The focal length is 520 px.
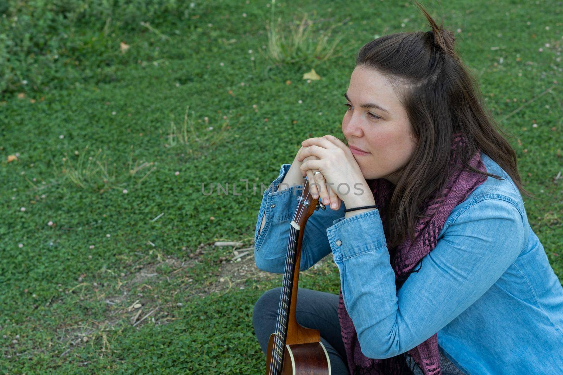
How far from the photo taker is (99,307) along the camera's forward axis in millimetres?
3307

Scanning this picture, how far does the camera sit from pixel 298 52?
18.4ft

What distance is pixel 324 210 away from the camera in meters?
2.25

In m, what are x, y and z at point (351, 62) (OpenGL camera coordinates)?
(0.76, 1.35, -5.59)

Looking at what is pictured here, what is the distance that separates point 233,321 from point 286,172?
120 centimetres

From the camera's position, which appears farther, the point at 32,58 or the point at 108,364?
the point at 32,58

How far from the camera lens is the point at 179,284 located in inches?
136

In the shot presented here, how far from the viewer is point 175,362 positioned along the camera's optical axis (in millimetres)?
2834

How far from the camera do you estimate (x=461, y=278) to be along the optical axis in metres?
1.65

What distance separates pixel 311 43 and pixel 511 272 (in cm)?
434

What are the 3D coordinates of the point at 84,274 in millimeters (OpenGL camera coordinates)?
(-1361, -600, -3561)

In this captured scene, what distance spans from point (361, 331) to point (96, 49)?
525 centimetres

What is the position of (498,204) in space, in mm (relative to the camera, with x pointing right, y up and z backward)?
(701, -56, -1670)

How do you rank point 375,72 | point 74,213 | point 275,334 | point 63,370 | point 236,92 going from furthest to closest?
point 236,92 → point 74,213 → point 63,370 → point 275,334 → point 375,72

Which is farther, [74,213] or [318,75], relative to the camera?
[318,75]

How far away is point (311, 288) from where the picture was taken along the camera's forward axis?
3.29 metres

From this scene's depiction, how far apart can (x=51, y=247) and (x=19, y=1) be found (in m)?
4.09

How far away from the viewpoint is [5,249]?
3.78m

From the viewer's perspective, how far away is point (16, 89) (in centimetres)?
551

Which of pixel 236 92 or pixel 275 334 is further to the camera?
pixel 236 92

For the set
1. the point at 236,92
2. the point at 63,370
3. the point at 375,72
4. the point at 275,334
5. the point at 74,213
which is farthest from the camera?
the point at 236,92

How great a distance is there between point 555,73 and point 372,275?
457 cm

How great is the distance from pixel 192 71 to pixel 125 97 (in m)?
0.79
